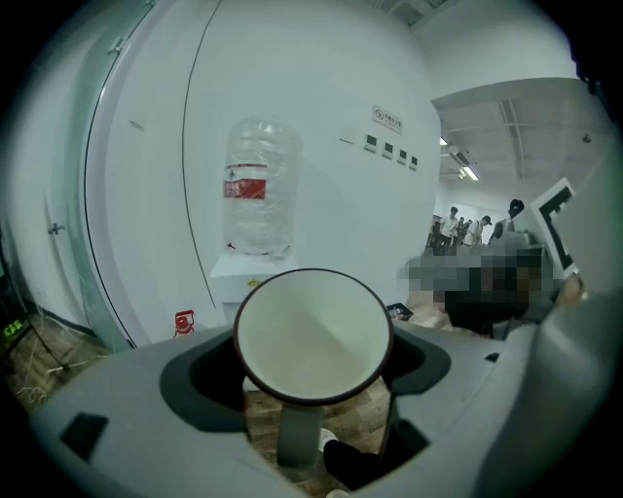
[request] Which of the two, the spot at pixel x=239, y=144 or the spot at pixel x=325, y=141, is further from the camera?
[reply] the spot at pixel x=325, y=141
[request] Which of the two, the spot at pixel x=277, y=140 or the spot at pixel x=397, y=230, is further from the camera?
[reply] the spot at pixel x=397, y=230
[request] Which of the two, the spot at pixel x=209, y=266 or the spot at pixel x=288, y=140, is further from the camera?
[reply] the spot at pixel x=209, y=266
[request] So how far is the spot at pixel x=239, y=144 from the spot at pixel x=287, y=264? (in inches)
[reply] ~16.5 inches
[request] How far apart, point to point, are the spot at pixel x=325, y=141 and the spot at pixel x=277, y=140? (in inches)
[reply] ~14.7 inches
[request] From this vantage point, how far off is the spot at pixel x=287, y=264? (in inches)
[reply] ~20.8 inches
[request] Tell me how far it is between the spot at pixel x=209, y=266 and the spot at pixel x=288, y=140. (in inches)
[reply] ~24.7 inches
